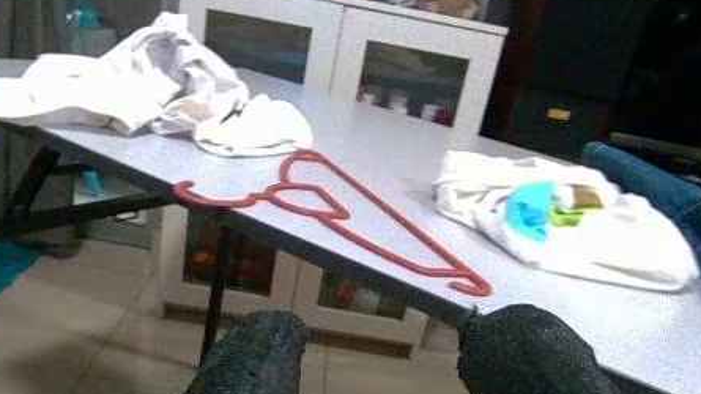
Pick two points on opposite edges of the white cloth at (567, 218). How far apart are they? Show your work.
Actual span ~ 22.6 cm
Opposite edges: (435, 192), (686, 243)
Span in pixels = sqrt((686 - 435)**2 + (243 - 192)**2) = 256 px
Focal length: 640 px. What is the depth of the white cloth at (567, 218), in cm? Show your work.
Distance = focal length * actual span / span in pixels = 640 * 22.6 / 256 = 56.5 cm
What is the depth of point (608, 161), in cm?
64.5
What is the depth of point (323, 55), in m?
1.54
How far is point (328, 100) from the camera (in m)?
1.21
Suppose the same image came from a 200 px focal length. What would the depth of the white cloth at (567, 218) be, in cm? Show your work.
Distance = focal length * actual span / span in pixels = 200 * 22.6 / 256 = 17.7 cm
